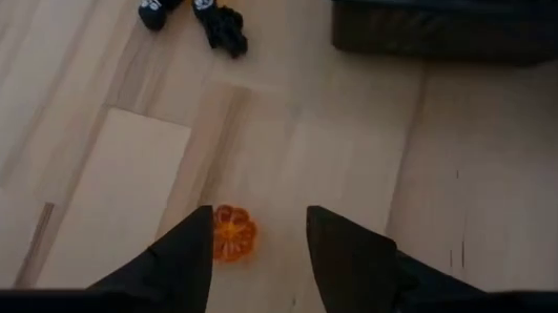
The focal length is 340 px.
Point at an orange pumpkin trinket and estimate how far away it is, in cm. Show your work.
Pixel: (232, 233)
Edge pixels: (235, 207), (235, 262)
Apparent size = 262 - 207 = 55 px
True size: about 2.3 cm
Depth = focal length * true size / apparent size = 340 * 2.3 / 55 = 14.2 cm
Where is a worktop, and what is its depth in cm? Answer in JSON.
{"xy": [487, 184], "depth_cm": 14.3}
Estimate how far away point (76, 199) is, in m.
0.154
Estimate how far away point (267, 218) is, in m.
0.147
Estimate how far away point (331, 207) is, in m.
0.146
